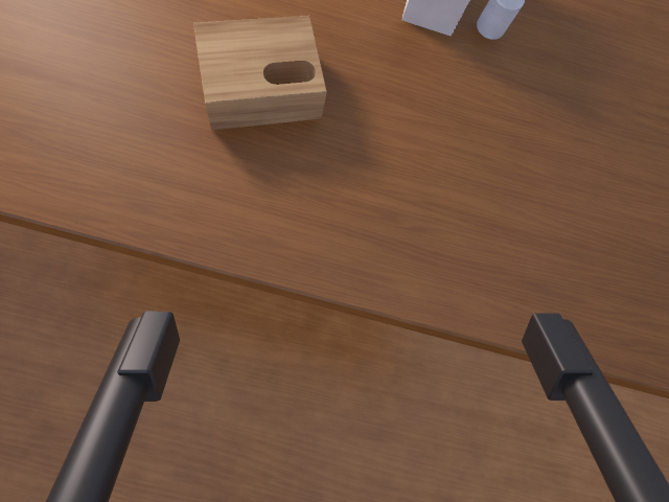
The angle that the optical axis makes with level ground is 72 deg.
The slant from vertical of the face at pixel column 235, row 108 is 0 deg.
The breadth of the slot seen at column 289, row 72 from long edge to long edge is 19mm.
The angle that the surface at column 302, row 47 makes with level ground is 0 deg.
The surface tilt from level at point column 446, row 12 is 90 deg.
